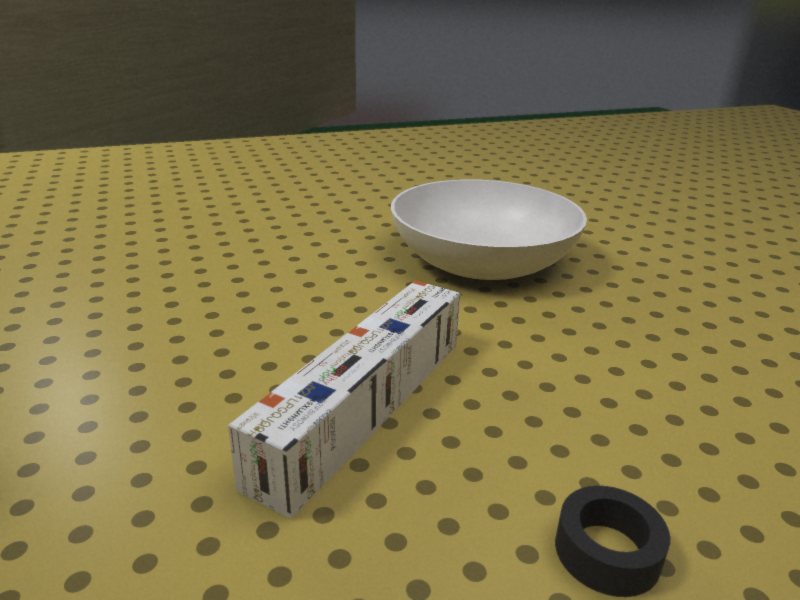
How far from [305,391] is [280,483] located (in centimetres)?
5.0

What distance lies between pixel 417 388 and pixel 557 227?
0.884ft

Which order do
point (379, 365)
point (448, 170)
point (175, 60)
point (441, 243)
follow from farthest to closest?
point (175, 60)
point (448, 170)
point (441, 243)
point (379, 365)

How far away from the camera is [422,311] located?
41.9cm

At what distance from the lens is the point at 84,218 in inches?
26.55

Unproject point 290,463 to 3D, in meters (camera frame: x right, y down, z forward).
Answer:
(-0.053, 0.079, 0.303)

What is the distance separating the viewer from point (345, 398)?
13.19 inches

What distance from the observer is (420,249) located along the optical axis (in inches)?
21.26

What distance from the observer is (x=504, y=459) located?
0.362 metres

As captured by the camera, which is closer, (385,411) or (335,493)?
(335,493)

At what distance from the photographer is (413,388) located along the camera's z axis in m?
0.415

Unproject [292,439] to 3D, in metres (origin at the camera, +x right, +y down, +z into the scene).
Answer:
(-0.052, 0.067, 0.304)

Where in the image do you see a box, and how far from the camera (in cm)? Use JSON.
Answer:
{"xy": [340, 398], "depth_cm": 33.3}

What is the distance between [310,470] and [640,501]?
16.5 cm

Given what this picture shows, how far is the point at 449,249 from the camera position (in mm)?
515

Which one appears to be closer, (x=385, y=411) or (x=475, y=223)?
(x=385, y=411)

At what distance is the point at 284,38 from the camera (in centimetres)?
441.3

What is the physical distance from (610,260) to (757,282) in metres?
0.130
